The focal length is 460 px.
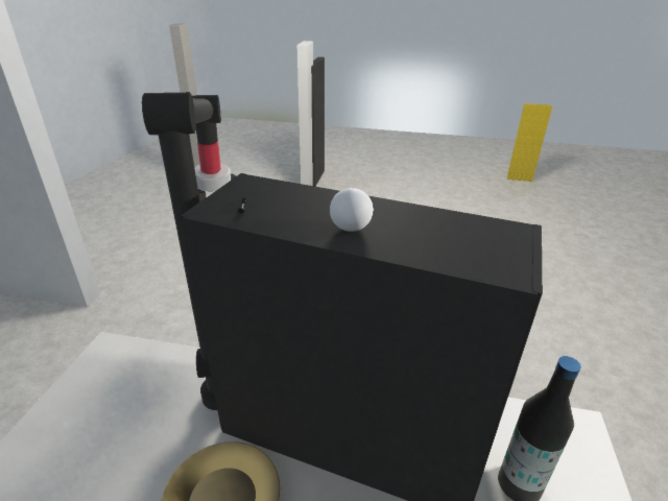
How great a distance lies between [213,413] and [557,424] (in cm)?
63.3

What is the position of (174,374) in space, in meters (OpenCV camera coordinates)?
(-0.354, 0.275, 1.012)

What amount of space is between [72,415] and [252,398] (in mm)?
409

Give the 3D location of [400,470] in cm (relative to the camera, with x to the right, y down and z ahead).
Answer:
(10.9, 36.0, 74.6)

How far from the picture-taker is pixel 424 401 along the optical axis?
645 mm

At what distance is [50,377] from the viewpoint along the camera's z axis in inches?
80.15

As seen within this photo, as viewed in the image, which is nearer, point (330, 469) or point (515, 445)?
point (515, 445)

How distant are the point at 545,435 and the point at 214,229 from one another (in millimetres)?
574

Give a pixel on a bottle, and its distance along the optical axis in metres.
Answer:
[540, 436], 0.690 metres

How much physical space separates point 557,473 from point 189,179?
2.690ft

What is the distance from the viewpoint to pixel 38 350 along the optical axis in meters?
2.17

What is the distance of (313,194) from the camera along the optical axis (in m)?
0.70

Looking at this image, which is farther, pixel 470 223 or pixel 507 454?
pixel 507 454

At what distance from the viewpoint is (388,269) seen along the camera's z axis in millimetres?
553

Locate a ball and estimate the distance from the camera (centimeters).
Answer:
[351, 210], 57.1 centimeters

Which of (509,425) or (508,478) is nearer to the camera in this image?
(508,478)

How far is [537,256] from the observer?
1.846ft

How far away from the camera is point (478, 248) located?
0.58 m

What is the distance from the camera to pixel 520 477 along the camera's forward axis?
0.75m
